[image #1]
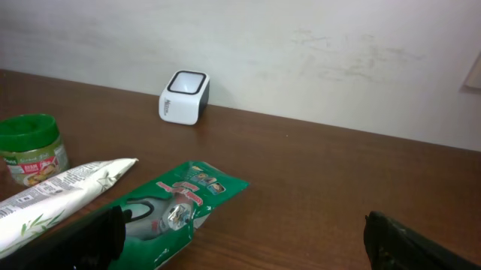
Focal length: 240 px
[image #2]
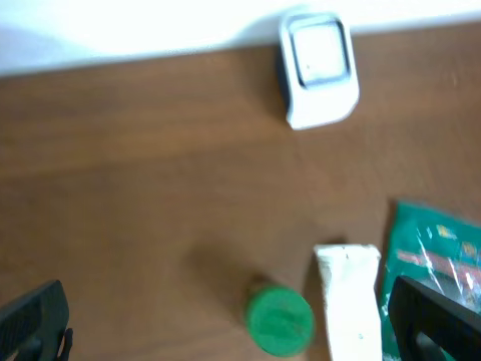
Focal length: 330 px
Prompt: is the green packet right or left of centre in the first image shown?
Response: left

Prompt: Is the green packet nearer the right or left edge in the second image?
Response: right

